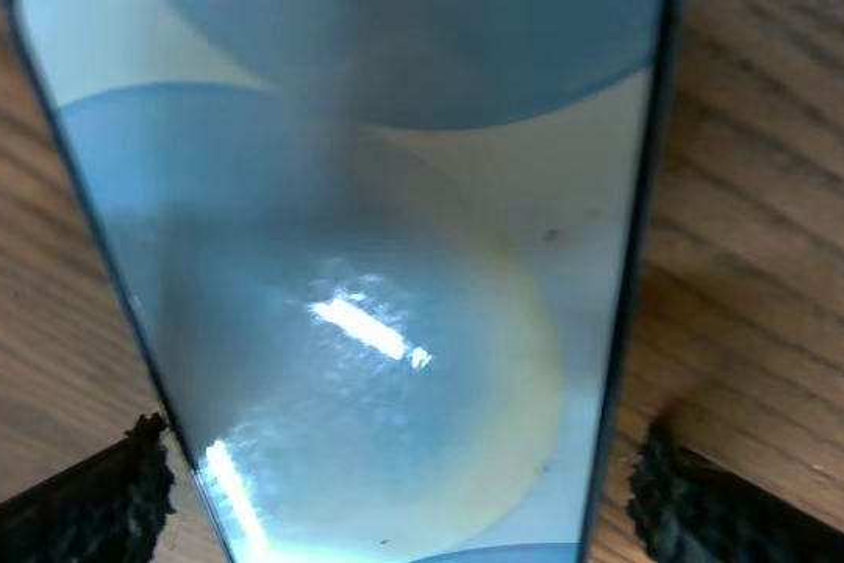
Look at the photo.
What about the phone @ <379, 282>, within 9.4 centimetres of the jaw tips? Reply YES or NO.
YES

